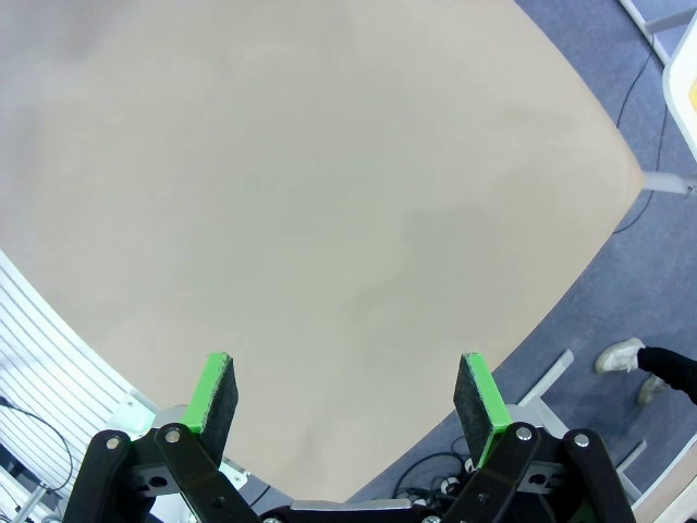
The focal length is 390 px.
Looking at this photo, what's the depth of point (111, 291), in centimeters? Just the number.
37.0
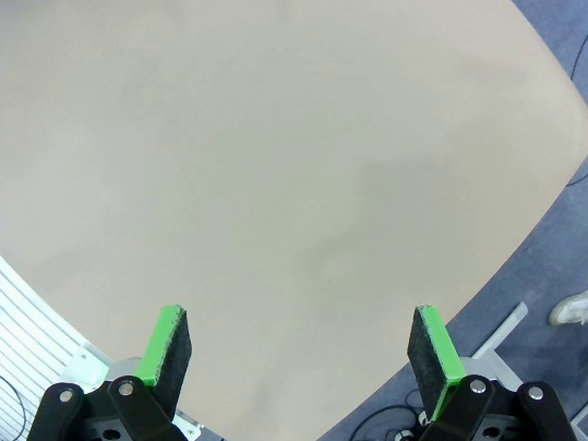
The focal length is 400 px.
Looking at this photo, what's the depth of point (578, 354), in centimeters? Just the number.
151.0
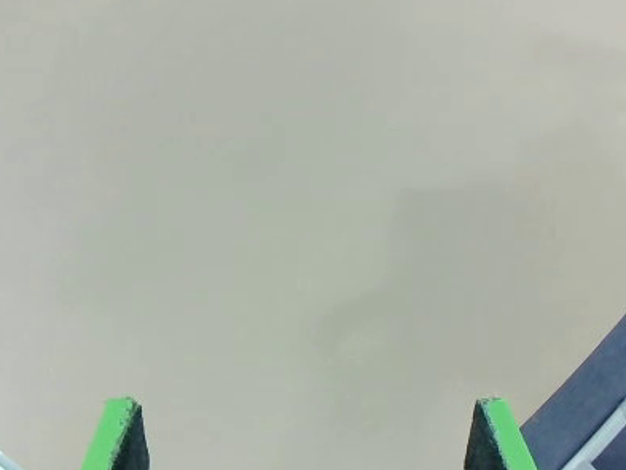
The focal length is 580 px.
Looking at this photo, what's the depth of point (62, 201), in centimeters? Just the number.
36.4
